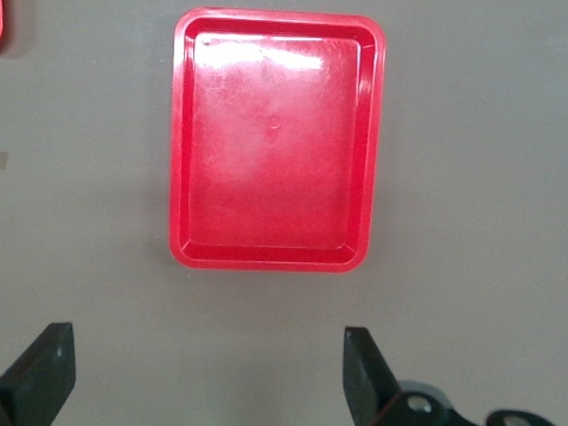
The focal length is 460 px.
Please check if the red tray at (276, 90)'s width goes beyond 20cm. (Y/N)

Y

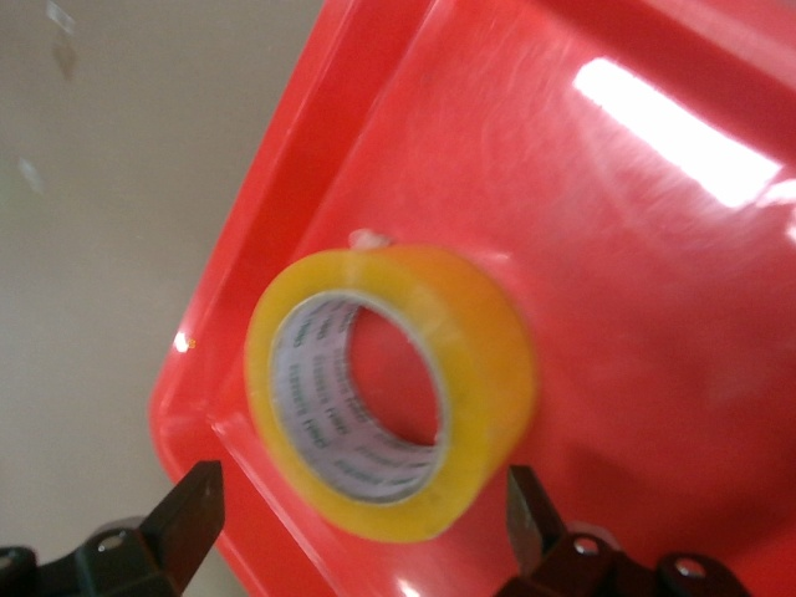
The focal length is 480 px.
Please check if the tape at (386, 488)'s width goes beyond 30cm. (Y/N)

N

